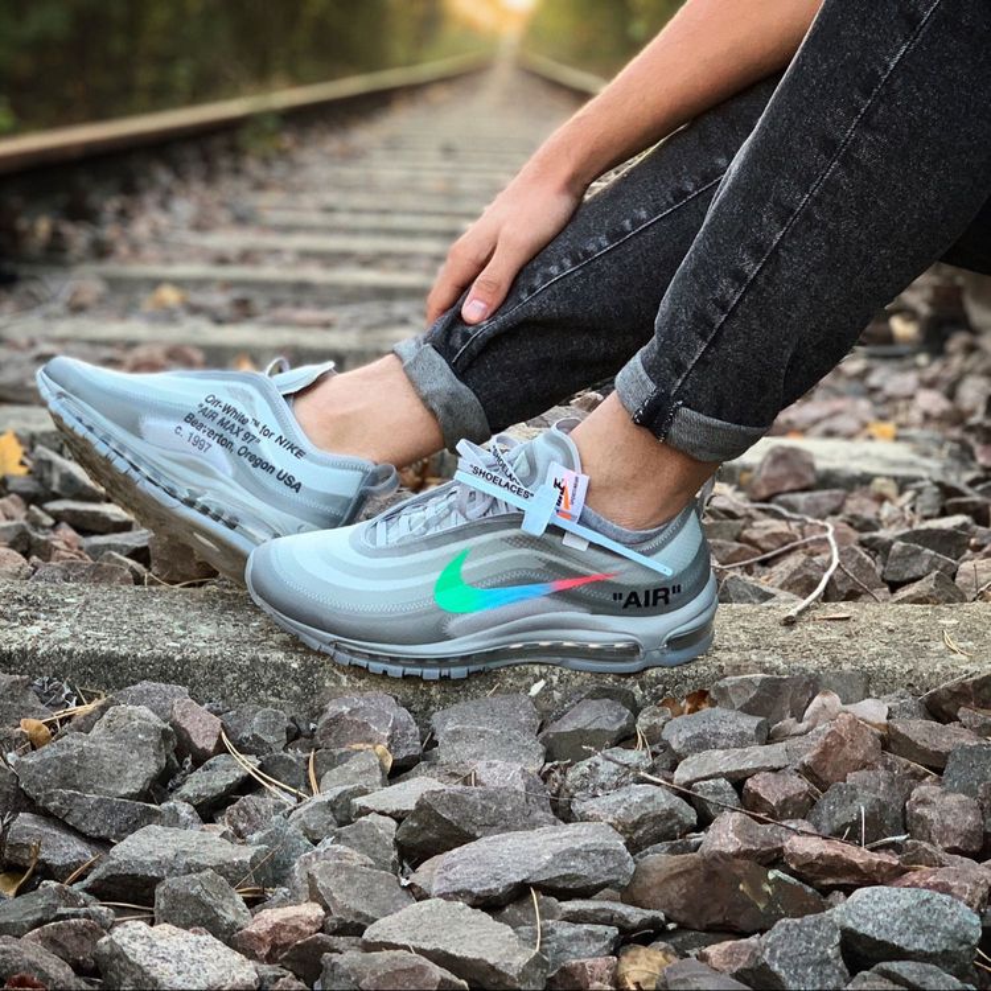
[request] Please verify whether the lens is less than 1 metre from the rolled jeans cuff at (681, 419). Format: JSON
[reply] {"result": false}
[request] Is the grey stone at (534, 864) or the spot at pixel (350, 630) the nearer one? Format: JSON
[reply] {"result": "grey stone at (534, 864)"}
[request] In this picture, how far from the camera is the rubber outsole at (502, 654), in meters? Format: JSON
[reply] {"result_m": 1.44}
[request] Depth reading at the spot at pixel (949, 83), in meters? Format: JSON
[reply] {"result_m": 1.25}
[request] How far into the scene is the second grey sneaker at (492, 579), counting from the camera, in meters? Format: JSON
[reply] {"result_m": 1.43}
[request] Taking 2 metres as the threshold, is the spot at pixel (763, 695) beyond it from the camera? Format: JSON
[reply] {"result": false}
[request] What's the depth of the zip tie tag at (567, 490) in this frame, in meters? Format: JSON
[reply] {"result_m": 1.40}
